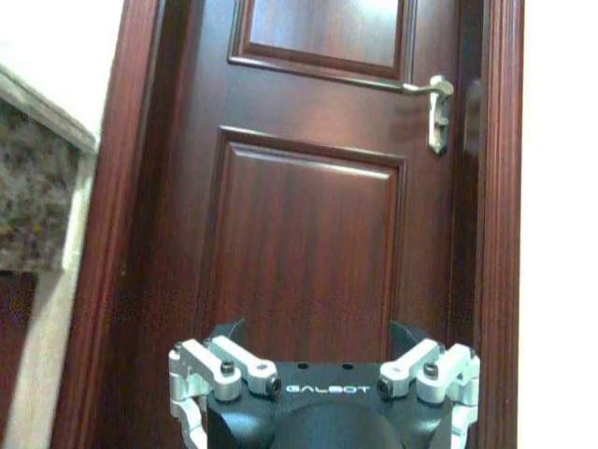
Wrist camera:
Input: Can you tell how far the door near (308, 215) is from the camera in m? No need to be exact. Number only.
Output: 0.69
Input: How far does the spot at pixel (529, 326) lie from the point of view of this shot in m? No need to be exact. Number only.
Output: 0.58
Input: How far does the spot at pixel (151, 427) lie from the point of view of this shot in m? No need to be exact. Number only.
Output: 0.63
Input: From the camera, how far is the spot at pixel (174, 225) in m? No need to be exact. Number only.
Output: 0.67
